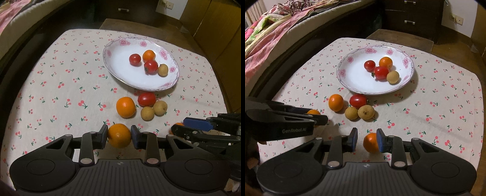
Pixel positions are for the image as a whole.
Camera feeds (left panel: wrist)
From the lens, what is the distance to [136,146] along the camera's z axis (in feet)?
0.339

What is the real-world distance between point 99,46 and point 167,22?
1354mm

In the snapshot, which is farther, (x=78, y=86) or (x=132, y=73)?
(x=132, y=73)

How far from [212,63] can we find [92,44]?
90.1 centimetres

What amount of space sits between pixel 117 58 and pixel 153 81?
4.08 inches

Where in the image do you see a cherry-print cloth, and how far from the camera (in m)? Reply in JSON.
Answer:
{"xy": [60, 90], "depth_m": 0.210}

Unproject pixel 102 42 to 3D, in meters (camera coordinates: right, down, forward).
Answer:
(-0.054, -0.180, 0.304)

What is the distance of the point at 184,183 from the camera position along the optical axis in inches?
1.49

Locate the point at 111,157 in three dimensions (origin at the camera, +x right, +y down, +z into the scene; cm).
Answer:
(-1.4, 9.2, 17.1)

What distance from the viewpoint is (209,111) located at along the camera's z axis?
9.36 inches

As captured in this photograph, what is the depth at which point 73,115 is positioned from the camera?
0.192 m

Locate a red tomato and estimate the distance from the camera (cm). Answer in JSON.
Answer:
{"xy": [146, 99], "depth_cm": 20.5}

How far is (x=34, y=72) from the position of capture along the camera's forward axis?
21.9 cm

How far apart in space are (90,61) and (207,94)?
346 mm

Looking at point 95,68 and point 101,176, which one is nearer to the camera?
point 101,176

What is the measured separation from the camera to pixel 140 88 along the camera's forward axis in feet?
0.645

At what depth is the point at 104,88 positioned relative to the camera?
0.227 m

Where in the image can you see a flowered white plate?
(118, 72)

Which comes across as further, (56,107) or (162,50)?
(162,50)

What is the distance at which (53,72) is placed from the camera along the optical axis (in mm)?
228
